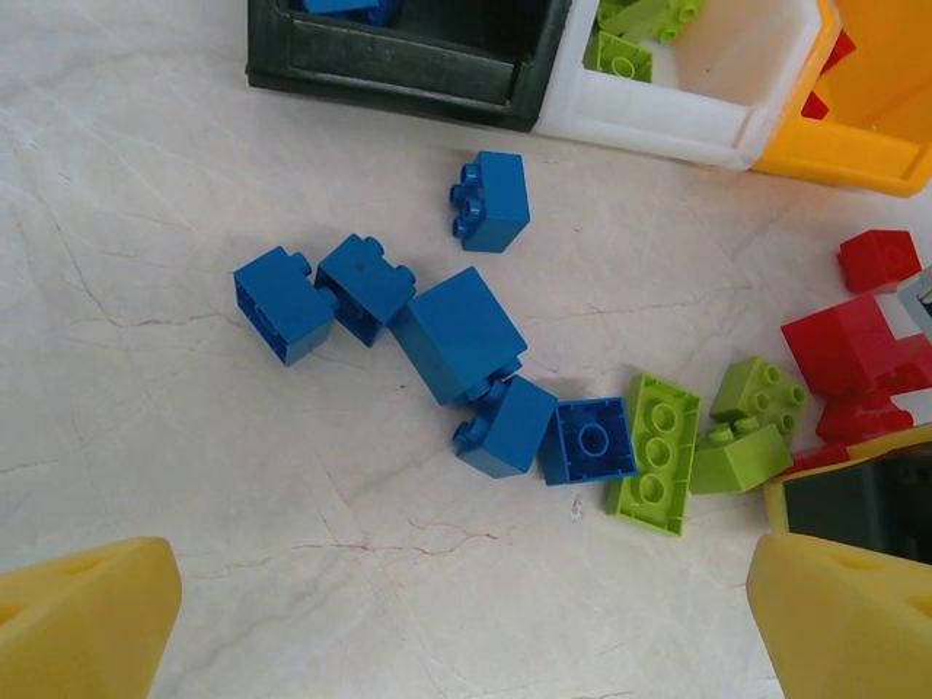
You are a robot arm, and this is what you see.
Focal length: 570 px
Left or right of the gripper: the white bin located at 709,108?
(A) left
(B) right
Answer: B
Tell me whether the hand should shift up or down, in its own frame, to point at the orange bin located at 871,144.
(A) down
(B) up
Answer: B
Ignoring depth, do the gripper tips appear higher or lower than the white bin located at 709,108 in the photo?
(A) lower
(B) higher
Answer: A
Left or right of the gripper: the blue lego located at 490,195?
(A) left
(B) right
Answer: B
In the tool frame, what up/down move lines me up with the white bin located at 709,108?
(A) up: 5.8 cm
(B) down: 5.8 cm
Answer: A
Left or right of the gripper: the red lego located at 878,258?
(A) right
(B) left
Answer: A
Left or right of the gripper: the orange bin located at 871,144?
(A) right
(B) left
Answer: A
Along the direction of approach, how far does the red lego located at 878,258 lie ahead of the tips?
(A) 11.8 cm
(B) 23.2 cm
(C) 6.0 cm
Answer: B
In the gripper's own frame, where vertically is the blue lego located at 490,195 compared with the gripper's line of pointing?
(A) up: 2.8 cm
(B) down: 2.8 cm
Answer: A
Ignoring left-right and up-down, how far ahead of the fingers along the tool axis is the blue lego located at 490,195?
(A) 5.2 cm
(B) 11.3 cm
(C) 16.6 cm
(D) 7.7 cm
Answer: C
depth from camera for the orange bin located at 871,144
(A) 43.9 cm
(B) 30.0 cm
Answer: B
